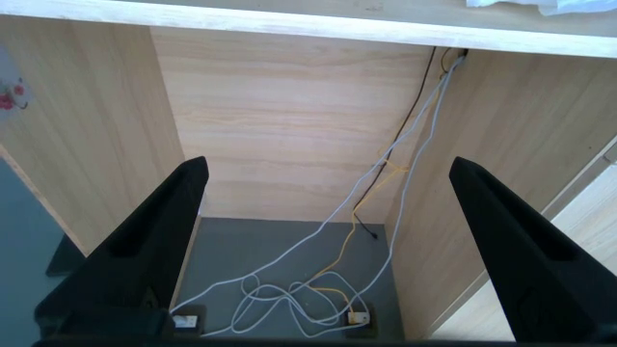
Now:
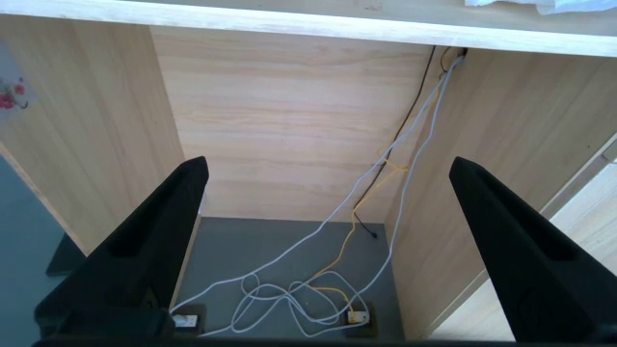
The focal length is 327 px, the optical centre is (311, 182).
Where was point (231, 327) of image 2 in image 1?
[231, 327]
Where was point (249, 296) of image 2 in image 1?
[249, 297]
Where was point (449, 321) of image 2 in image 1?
[450, 322]
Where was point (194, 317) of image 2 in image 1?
[194, 318]
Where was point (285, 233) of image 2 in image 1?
[285, 234]
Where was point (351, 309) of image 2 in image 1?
[351, 310]
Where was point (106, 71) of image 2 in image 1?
[106, 72]
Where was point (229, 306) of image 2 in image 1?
[229, 307]
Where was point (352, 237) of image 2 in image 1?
[352, 238]
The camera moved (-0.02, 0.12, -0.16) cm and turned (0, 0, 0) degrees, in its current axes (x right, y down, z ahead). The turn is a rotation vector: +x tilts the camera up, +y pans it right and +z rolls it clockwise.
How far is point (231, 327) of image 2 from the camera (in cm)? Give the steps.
Match in image 1: (231, 327)
Lens distortion: small
Corrected for the turn = (231, 327) rotated by (0, 0, 0) degrees = (231, 327)
Shift in x = 231 - 231 = 0 px, too small to triangulate
Depth: about 103.8 cm
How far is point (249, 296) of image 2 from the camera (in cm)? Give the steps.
Match in image 1: (249, 297)
Lens distortion: small
Corrected for the turn = (249, 297) rotated by (0, 0, 0) degrees = (249, 297)
Shift in y = 297 - 296 = 1 px, too small to triangulate
Depth: about 109.8 cm
